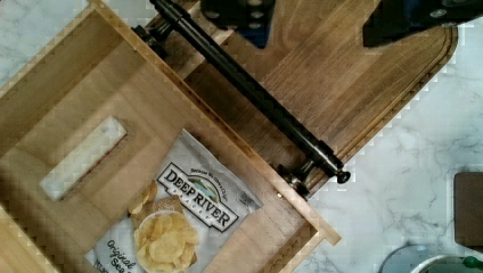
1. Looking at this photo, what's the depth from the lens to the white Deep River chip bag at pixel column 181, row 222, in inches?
The camera is 15.4in from the white Deep River chip bag at pixel column 181, row 222.
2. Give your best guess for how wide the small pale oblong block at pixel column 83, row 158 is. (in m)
Looks like 0.029m.
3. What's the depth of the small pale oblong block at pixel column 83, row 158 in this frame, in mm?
Approximately 408mm.
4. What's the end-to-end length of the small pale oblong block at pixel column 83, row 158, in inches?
I make the small pale oblong block at pixel column 83, row 158 about 4.6in.
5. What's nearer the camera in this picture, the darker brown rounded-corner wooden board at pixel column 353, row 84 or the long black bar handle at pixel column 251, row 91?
The long black bar handle is in front.
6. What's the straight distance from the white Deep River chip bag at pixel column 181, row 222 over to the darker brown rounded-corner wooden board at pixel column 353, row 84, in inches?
Roughly 10.6in.
